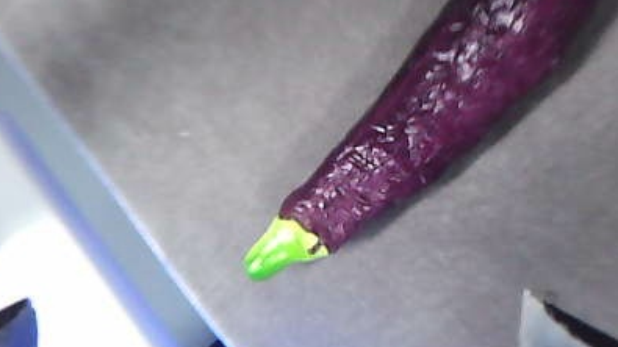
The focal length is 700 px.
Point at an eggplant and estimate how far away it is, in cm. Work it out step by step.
Location: (451, 82)
Opposite edges: (393, 76), (476, 143)
Apparent size = sqrt((476 - 393)**2 + (143 - 76)**2) = 107 px
Actual size ~ 3.8 cm
Distance = focal length * actual size / apparent size = 700 * 3.8 / 107 = 24.9 cm
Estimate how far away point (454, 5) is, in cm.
24.8
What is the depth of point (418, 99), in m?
0.247
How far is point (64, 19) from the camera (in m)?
0.336
